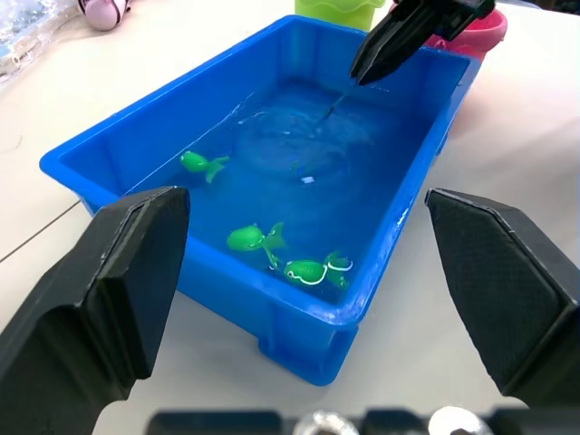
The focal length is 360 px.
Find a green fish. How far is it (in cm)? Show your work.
Pixel: (194, 162)
Endpoints: (182, 164), (221, 170)
Size in pixels = sqrt((221 - 182)^2 + (170 - 164)^2) = 39 px
Physical size: about 3.0 cm
Depth = focal length * physical size / size in pixels = 360 * 3.0 / 39 = 27.7 cm
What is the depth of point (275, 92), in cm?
37.3
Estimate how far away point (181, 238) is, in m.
0.091
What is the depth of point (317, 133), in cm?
32.5
